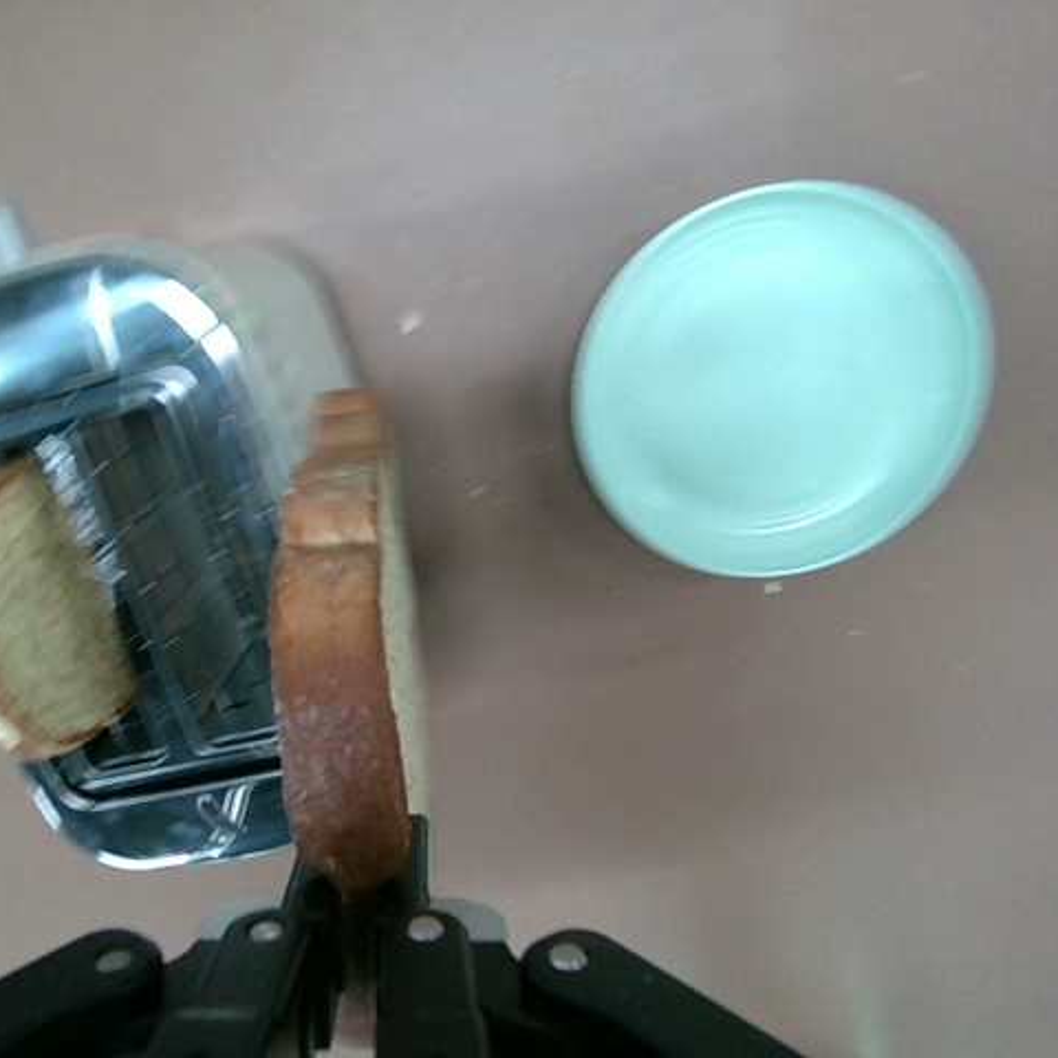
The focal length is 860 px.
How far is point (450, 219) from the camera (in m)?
0.440
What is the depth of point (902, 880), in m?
0.550
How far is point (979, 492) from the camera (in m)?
0.462
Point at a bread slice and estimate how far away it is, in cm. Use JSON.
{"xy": [18, 627], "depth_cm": 30.7}
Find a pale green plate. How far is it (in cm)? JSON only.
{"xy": [781, 373], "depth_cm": 44.4}
